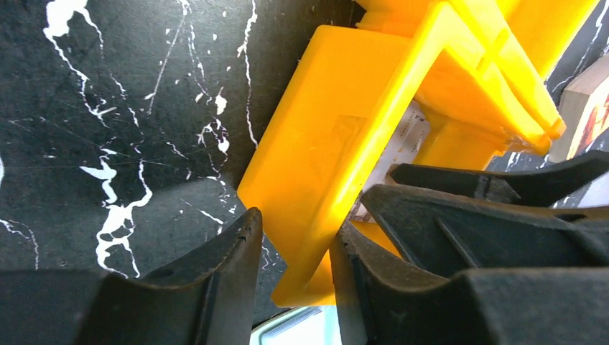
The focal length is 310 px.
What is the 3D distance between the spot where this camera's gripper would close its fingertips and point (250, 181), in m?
0.030

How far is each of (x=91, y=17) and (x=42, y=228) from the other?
3.70 inches

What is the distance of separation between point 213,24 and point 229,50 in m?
0.013

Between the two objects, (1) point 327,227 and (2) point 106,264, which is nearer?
(1) point 327,227

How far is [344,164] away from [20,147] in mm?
126

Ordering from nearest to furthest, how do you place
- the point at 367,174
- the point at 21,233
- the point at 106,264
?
the point at 367,174 → the point at 21,233 → the point at 106,264

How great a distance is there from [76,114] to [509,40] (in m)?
0.173

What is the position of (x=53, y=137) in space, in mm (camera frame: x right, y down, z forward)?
(-100, -15, 124)

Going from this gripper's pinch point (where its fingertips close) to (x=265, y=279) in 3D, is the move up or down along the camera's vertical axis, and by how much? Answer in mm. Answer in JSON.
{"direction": "down", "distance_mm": 58}

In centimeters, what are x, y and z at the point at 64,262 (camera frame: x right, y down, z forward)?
(-11.4, 4.2, 14.9)

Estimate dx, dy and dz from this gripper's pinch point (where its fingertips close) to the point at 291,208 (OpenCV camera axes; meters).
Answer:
(-0.001, -0.004, -0.014)

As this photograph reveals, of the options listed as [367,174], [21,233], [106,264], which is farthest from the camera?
[106,264]

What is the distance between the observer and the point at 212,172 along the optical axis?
0.167 metres

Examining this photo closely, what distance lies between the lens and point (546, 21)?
199 millimetres

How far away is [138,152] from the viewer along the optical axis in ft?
0.470

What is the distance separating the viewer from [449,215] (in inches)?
5.35

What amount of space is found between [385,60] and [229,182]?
0.344ft

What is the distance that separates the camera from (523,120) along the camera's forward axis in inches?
5.91

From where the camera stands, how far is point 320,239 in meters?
0.115

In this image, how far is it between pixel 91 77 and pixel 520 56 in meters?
0.172

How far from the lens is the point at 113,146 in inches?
5.38

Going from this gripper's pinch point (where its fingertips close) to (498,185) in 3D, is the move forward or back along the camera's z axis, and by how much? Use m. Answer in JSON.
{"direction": "forward", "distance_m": 0.044}

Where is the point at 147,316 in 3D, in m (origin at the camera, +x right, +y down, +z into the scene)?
(-0.022, 0.020, 0.044)

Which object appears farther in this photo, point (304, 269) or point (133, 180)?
point (133, 180)

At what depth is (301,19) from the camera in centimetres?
15.3

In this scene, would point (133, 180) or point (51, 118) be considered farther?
point (133, 180)

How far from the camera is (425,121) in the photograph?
223mm
